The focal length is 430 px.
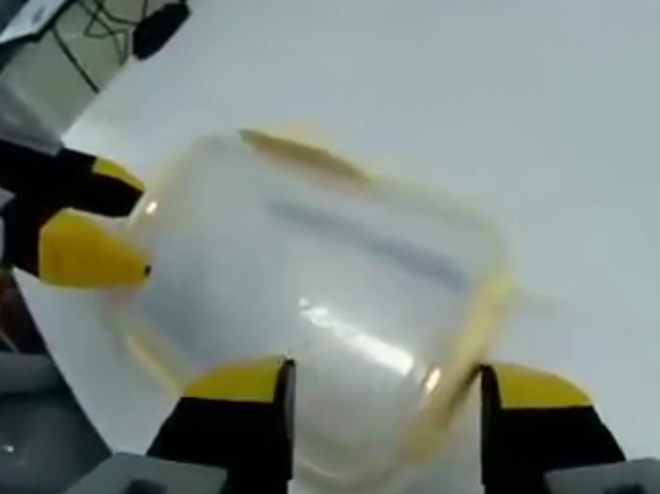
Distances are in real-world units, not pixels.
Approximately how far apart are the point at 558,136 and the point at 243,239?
197 mm

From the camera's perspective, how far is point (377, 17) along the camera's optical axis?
13.07 inches

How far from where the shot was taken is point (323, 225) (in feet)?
0.821

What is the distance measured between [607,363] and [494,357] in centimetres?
5.1

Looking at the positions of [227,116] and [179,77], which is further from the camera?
[179,77]

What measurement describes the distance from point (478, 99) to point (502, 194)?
0.240 ft

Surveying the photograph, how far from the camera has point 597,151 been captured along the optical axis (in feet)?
0.649

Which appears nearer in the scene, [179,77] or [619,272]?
[619,272]

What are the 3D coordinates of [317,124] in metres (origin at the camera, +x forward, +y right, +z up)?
(0.293, -0.009, 0.084)

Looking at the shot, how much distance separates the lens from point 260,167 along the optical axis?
0.966 feet

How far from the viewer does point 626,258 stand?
16.9cm

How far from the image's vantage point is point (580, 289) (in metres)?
0.175

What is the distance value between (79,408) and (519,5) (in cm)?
45.9

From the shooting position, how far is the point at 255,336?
23.6 centimetres

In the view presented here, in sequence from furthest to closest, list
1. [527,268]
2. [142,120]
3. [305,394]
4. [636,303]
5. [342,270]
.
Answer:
[142,120]
[342,270]
[305,394]
[527,268]
[636,303]

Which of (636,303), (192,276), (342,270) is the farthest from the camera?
(192,276)

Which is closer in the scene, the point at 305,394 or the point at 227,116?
the point at 305,394

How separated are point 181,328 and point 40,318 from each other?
19.3 cm

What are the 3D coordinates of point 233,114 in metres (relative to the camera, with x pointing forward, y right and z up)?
(0.342, -0.081, 0.107)

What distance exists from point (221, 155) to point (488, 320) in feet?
0.745

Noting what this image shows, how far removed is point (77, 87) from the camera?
1.911 m

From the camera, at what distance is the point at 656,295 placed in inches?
6.12

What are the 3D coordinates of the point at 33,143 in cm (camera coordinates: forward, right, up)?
(19.1, -16.2, 4.7)
